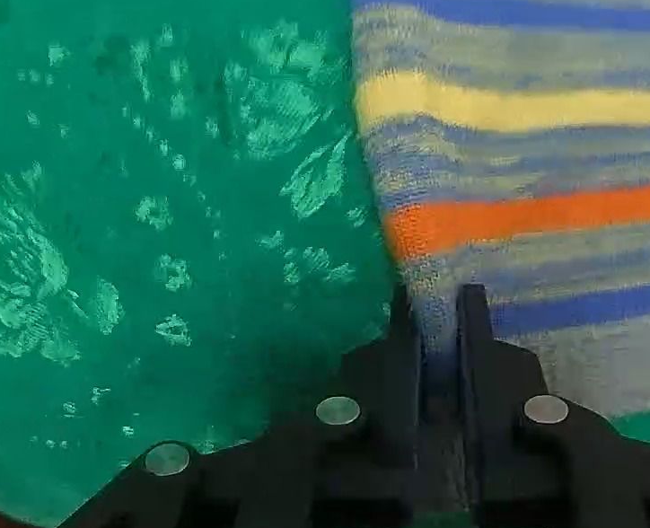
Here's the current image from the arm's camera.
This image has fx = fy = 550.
(1) I want to know how far point 249,296 is from the camera. I need it in inches.
Solution: Point 249,296 sits about 5.0 inches away.
(2) What's the z-distance of point 250,452 from the camera (inches)?
Solution: Roughly 3.2 inches from the viewpoint.
(3) How far apart, point to point, are point 483,252 and point 159,82 (inches)?
Solution: Around 3.5 inches.
(4) For this image, is point 188,84 less than 9.8 inches away from the camera? (Y/N)
Solution: Y.
(5) Tell me the distance from the viewpoint to point 536,479. I need it in inches.
Solution: Approximately 2.8 inches.
(6) Report the depth value at point 311,102. I need it in inches.
Solution: Roughly 5.1 inches.
(7) Distance of point 159,82 from camera < 2.3 inches? (Y/N)
Solution: N.
